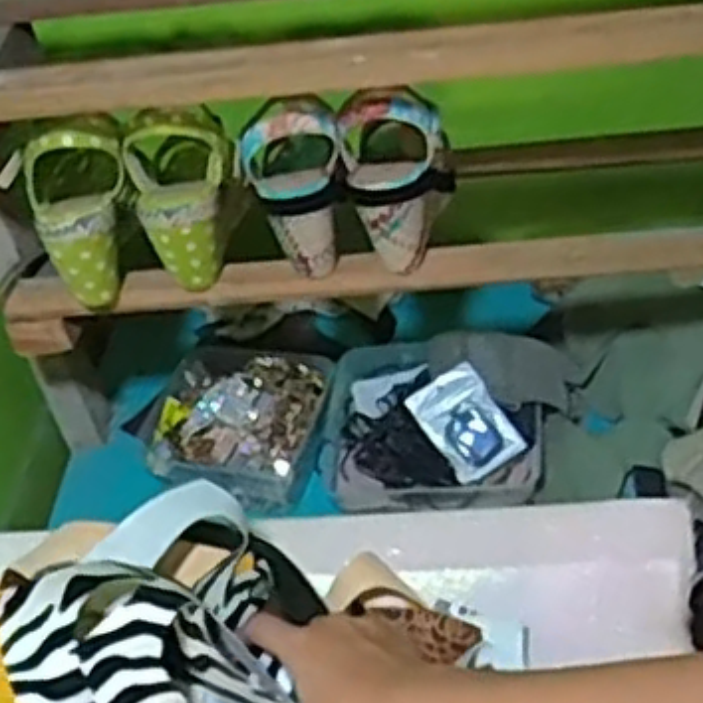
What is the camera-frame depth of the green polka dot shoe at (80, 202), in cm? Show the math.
Opposite edges: (65, 119), (96, 310)
Real span parallel to the image plane ≈ 15.6 cm
Span in pixels = √((96 - 65)² + (310 - 119)²) = 193 px
Focal length ≈ 1110 px
Depth = focal length · real span / span in pixels = 1110 · 15.6 / 193 = 89.7 cm
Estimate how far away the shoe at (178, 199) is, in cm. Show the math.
Opposite edges: (182, 110), (191, 291)
Real span parallel to the image plane ≈ 14.7 cm
Span in pixels = √((191 - 182)² + (291 - 110)²) = 181 px
Depth = focal length · real span / span in pixels = 1110 · 14.7 / 181 = 90.1 cm
